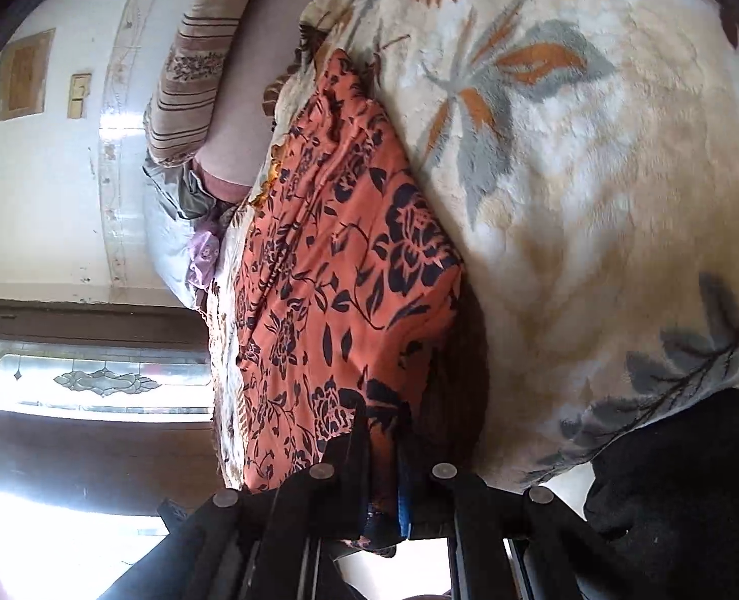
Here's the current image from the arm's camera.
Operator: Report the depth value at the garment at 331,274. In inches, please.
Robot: 9.9 inches
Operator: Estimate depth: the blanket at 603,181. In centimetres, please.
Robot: 8.8 centimetres
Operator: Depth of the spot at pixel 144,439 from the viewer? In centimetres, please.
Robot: 91.0 centimetres
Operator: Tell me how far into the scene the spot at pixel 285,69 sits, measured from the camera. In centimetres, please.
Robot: 50.2 centimetres
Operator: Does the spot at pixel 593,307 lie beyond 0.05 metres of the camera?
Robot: yes
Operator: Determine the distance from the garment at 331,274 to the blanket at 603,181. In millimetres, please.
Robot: 205 millimetres
